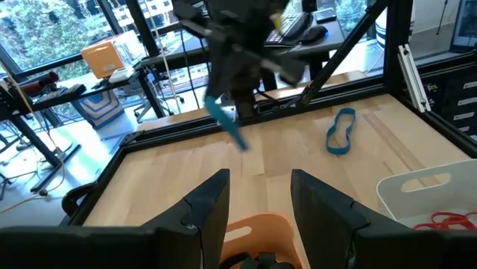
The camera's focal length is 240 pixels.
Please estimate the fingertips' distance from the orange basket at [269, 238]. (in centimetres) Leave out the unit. 22
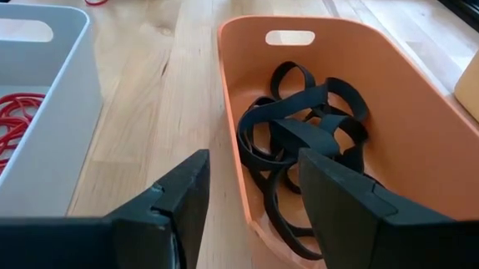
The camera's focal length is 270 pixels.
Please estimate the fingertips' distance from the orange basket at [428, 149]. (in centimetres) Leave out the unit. 15
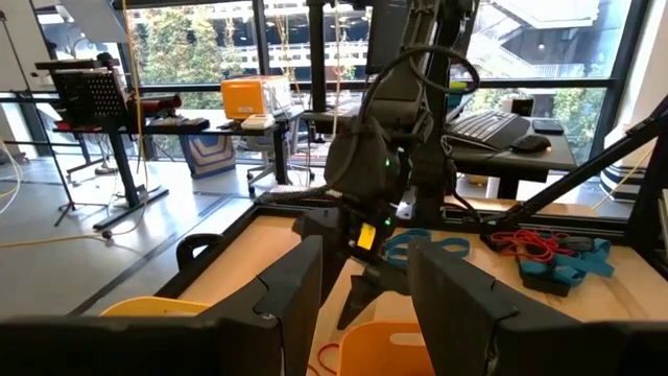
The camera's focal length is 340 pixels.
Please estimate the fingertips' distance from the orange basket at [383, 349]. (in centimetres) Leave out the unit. 26
